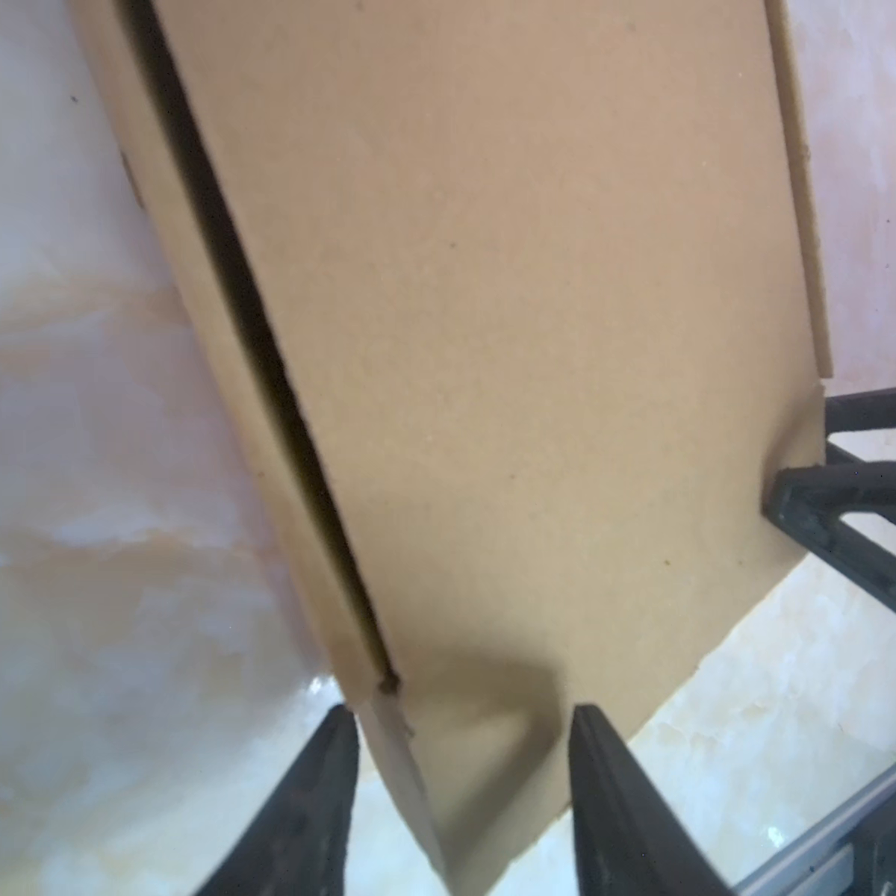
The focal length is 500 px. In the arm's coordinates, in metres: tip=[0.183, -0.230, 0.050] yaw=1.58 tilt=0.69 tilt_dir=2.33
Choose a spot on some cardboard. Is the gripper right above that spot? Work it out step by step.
Cardboard: pixel (512, 349)
Spot straight below the gripper: (457, 738)
Gap right in the image: about 0.006 m
Gap up in the image: about 0.067 m
Image right, in the arm's axes = (cos(yaw), sin(yaw)) = (cos(1.58), sin(1.58)) = (-0.009, 1.000)
Image up, in the arm's axes = (-sin(yaw), cos(yaw)) = (-1.000, -0.009)
Move = gap right * image right + gap up * image up = 0.006 * (-0.009, 1.000) + 0.067 * (-1.000, -0.009) = (-0.067, 0.005) m
Target = tip + move = (0.183, -0.230) + (-0.067, 0.005) = (0.116, -0.225) m
Length of the move = sqrt((-0.067)^2 + 0.005^2) = 0.067 m
Lined up (within 0.02 m)? 0.067 >= 0.02, so no
